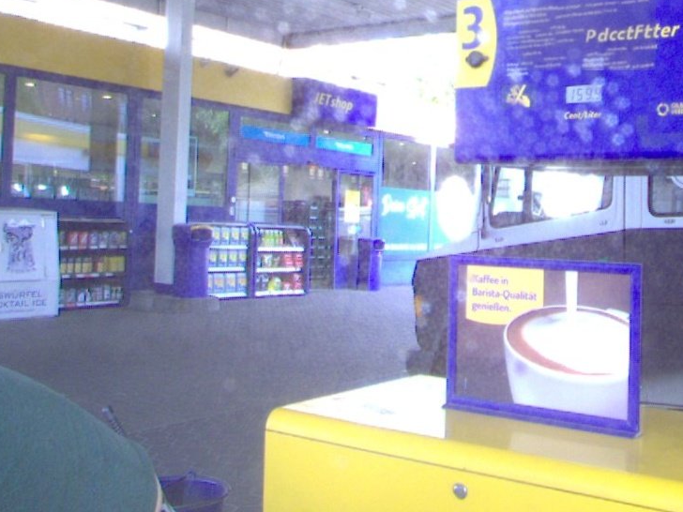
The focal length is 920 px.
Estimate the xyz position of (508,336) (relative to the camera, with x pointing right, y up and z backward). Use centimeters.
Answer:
(121, -55, -658)

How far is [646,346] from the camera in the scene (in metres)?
5.41

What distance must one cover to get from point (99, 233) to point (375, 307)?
4.26 meters

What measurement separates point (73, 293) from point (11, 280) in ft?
4.01

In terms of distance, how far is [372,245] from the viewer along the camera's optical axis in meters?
16.8

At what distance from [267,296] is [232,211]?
1399mm

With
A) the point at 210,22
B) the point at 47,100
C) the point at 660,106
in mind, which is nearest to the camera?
the point at 660,106

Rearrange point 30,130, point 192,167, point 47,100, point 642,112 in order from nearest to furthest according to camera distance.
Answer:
point 642,112
point 192,167
point 47,100
point 30,130

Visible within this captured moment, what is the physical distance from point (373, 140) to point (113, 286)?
6.61 m

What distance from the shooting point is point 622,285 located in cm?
549

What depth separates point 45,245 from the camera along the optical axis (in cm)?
1121

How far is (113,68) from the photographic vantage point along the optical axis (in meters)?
12.7

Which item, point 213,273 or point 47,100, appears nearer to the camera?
point 213,273

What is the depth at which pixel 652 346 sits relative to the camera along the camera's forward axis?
5388mm

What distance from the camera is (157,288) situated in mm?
12868

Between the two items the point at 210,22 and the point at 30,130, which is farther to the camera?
the point at 30,130

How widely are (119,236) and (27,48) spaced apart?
2533mm

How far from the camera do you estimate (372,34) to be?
16454mm

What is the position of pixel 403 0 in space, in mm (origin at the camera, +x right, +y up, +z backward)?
(1000, 3881, -14313)

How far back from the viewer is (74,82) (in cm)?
1239

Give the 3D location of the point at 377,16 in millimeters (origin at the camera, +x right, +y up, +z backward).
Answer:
(637, 3955, -15621)

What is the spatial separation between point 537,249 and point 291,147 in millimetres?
10186

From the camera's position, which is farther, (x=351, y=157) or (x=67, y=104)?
(x=351, y=157)
